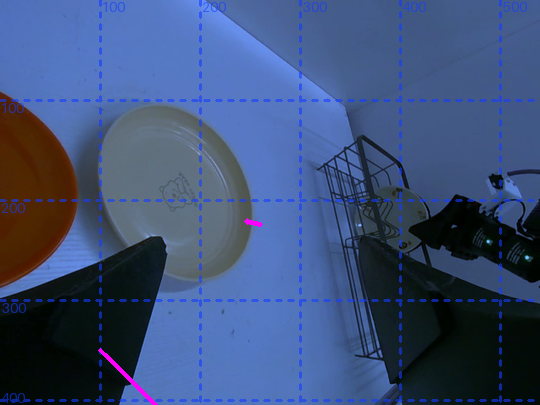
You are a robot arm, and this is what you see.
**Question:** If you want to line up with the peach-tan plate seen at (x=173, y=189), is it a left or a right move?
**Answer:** left

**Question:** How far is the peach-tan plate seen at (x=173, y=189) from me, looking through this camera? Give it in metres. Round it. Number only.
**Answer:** 0.37

